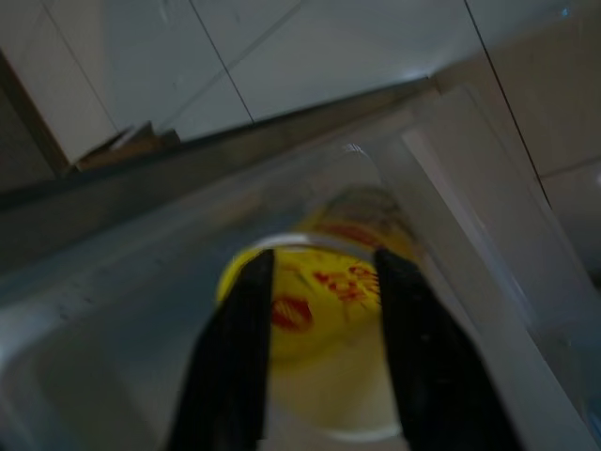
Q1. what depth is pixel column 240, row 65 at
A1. 1033 mm.

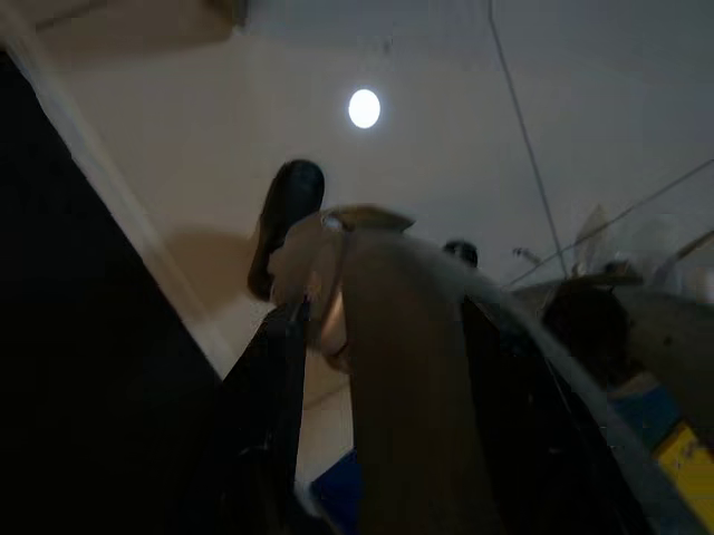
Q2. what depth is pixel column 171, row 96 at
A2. 559 mm.

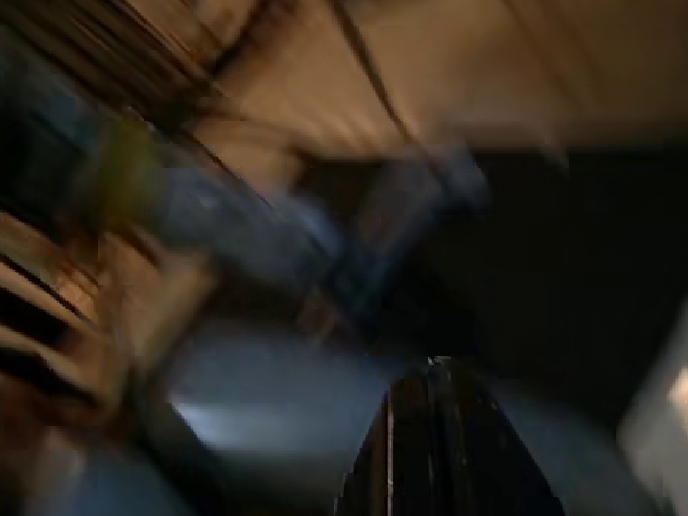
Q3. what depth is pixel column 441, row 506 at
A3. 71 mm.

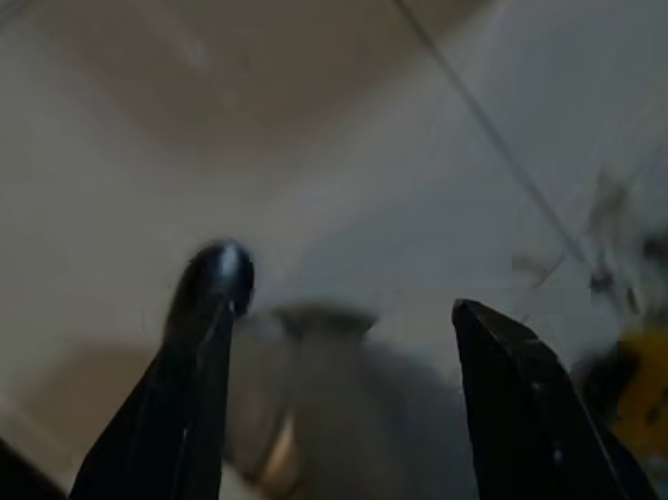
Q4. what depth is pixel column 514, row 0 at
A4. 769 mm.

